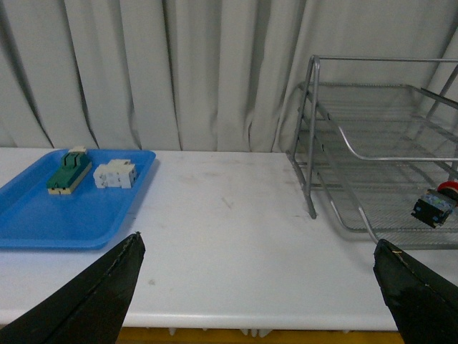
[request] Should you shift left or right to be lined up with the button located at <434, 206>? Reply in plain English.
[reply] With the gripper as reference, the button located at <434, 206> sits to the right.
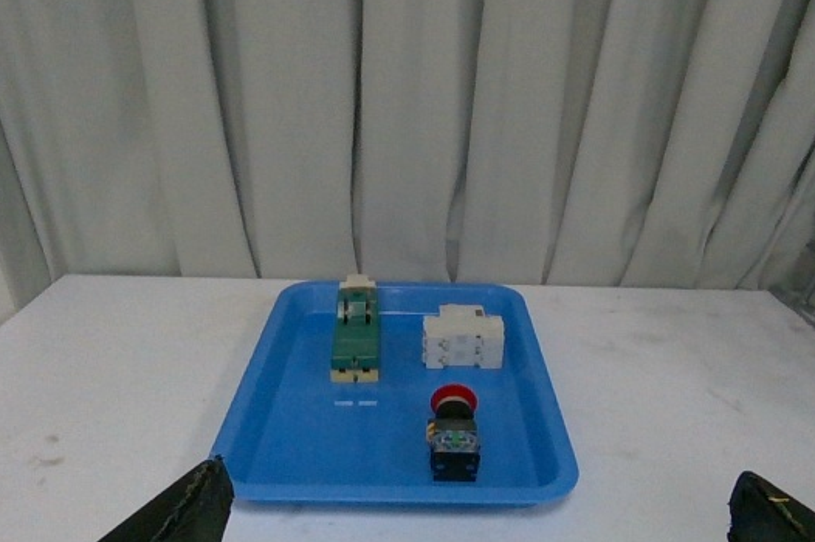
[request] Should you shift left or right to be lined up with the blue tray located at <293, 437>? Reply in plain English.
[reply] With the gripper as reference, the blue tray located at <293, 437> sits to the left.
